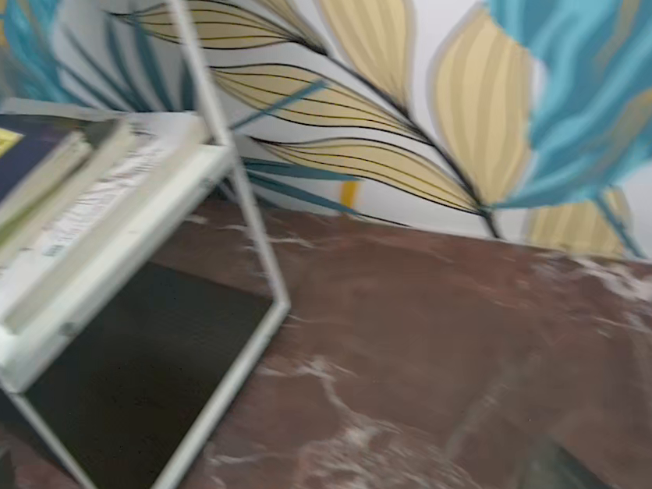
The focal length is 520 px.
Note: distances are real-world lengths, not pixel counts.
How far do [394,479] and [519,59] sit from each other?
0.993 feet

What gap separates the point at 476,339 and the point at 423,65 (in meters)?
0.215

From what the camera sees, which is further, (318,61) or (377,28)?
(318,61)

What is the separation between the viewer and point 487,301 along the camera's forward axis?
46.5 cm

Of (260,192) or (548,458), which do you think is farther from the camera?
(260,192)

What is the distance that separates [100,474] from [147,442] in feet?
0.130

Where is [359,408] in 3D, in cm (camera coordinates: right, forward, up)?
(2.1, 41.8, -11.1)

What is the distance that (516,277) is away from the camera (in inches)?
18.76

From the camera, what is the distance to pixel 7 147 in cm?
37.9

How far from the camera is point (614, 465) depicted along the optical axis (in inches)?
14.23

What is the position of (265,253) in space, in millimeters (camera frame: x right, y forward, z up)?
(-55, 455, -5)

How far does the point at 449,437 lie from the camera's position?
1.281 feet

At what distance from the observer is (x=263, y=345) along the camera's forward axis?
47.1 centimetres

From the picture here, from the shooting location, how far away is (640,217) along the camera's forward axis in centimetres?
46.6

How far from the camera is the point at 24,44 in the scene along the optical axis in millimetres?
651

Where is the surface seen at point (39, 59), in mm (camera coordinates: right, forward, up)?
(-397, 659, 238)

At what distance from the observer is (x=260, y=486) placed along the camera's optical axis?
0.391 meters

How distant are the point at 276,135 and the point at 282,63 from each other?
8.5 cm

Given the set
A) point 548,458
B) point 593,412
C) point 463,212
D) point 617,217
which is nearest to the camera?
point 548,458

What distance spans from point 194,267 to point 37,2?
0.373 metres

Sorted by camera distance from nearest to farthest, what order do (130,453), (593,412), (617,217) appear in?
(593,412) < (130,453) < (617,217)

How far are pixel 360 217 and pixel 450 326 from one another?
0.179 m

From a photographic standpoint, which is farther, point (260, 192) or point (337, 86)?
point (260, 192)
